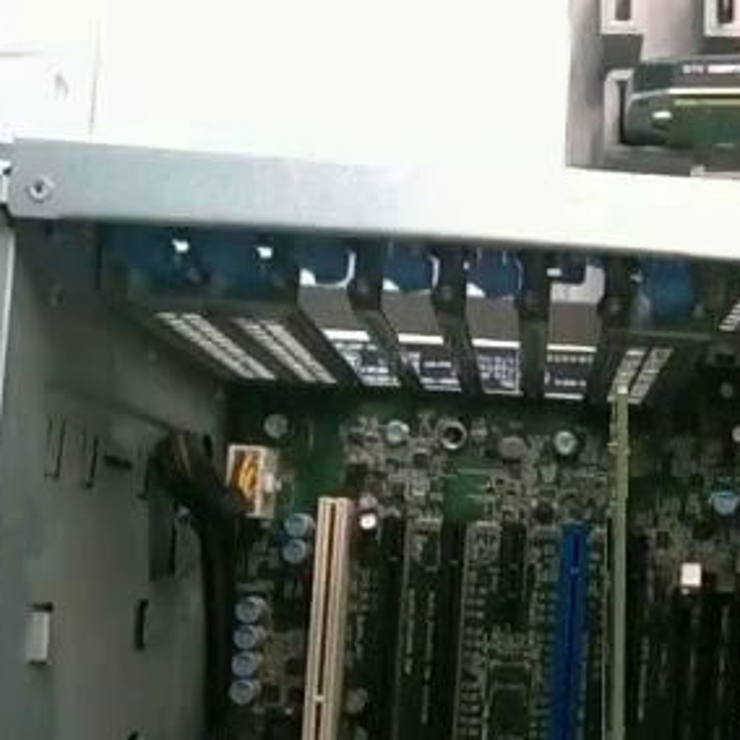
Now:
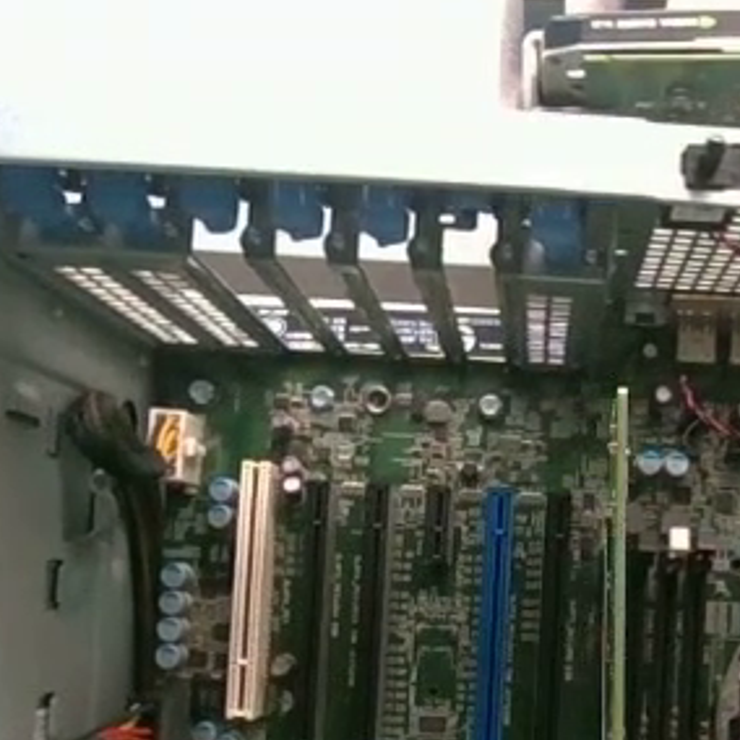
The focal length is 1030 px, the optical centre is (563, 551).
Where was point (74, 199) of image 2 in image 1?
[182, 247]
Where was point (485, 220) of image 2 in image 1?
[593, 273]
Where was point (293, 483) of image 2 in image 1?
[369, 520]
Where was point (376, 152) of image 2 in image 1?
[505, 216]
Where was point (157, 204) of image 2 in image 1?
[265, 254]
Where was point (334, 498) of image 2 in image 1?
[409, 535]
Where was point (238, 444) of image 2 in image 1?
[311, 478]
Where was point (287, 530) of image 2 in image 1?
[361, 566]
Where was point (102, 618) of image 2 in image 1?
[181, 655]
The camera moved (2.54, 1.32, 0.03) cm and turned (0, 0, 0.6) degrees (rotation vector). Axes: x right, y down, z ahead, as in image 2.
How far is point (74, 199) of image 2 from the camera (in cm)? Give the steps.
Same point in image 1: (182, 247)
Lens distortion: small
With the camera's turn undone = (182, 247) rotated by (0, 0, -0.6) degrees = (179, 251)
Shift in x = 179 - 74 = 105 px
Pixels from centre = 179 - 563 = -384 px
Depth = (focal length * move right - pixels from centre * move ahead) / shift = (1030 * 2.54 - (-384) * 0.03) / 105 = (2616.2 - (-11.52)) / 105 = 2627.72 / 105 = 25.0 cm
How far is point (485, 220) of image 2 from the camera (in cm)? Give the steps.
Same point in image 1: (593, 273)
Lens distortion: small
With the camera's turn undone = (593, 273) rotated by (0, 0, -0.6) degrees = (590, 273)
Shift in x = 590 - 485 = 105 px
Pixels from centre = 590 - 563 = 27 px
Depth = (focal length * move right - pixels from centre * move ahead) / shift = (1030 * 2.54 - 27 * 0.03) / 105 = (2616.2 - 0.81) / 105 = 2615.39 / 105 = 24.9 cm
